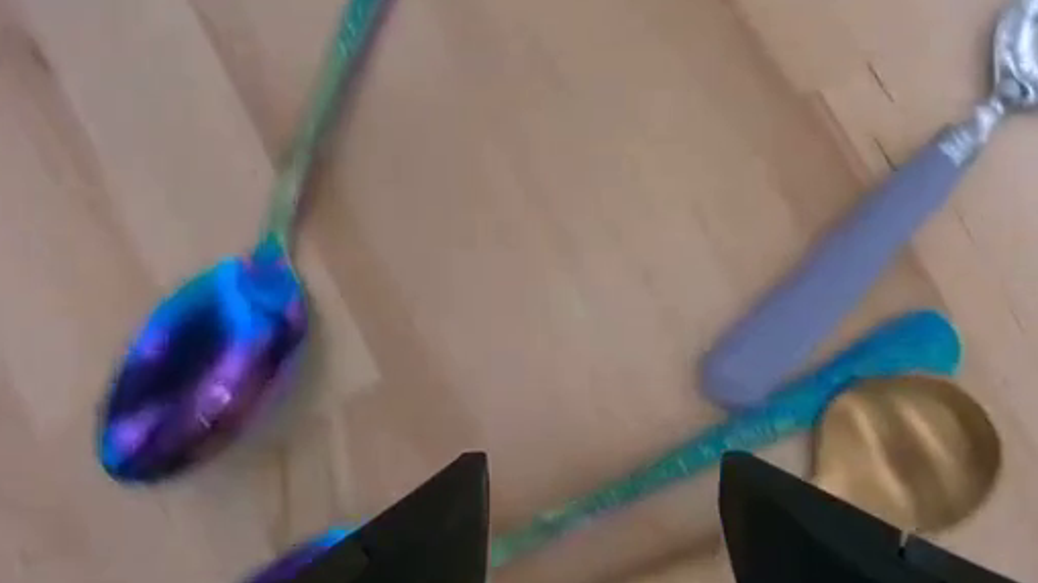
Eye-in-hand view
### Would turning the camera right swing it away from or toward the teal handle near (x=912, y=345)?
toward

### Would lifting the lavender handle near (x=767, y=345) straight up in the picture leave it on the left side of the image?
no

